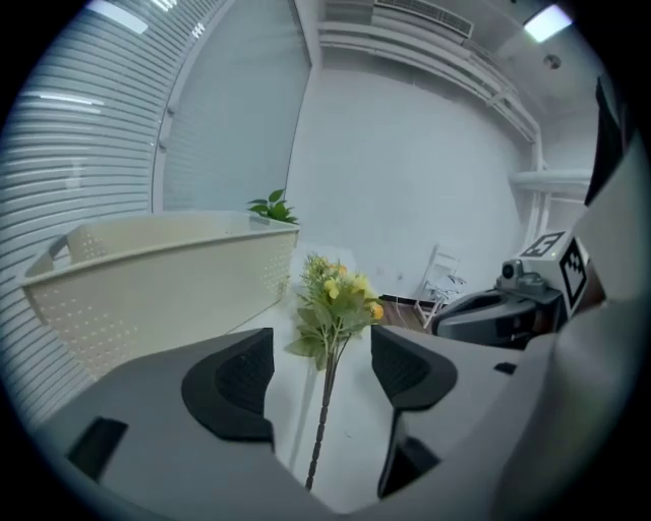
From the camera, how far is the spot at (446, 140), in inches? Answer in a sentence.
Along the camera's viewing axis, the spot at (446, 140) is 45.8 in out.
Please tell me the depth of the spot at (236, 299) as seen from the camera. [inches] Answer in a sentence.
From where the picture was taken, the spot at (236, 299) is about 7.3 in away.
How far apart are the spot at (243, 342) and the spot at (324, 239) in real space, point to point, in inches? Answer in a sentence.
The segment joining the spot at (243, 342) and the spot at (324, 239) has a length of 59.2 in.
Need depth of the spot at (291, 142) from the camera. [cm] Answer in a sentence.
The spot at (291, 142) is at a depth of 109.0 cm.
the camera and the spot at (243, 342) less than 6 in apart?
yes
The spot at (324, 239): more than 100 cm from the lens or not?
yes
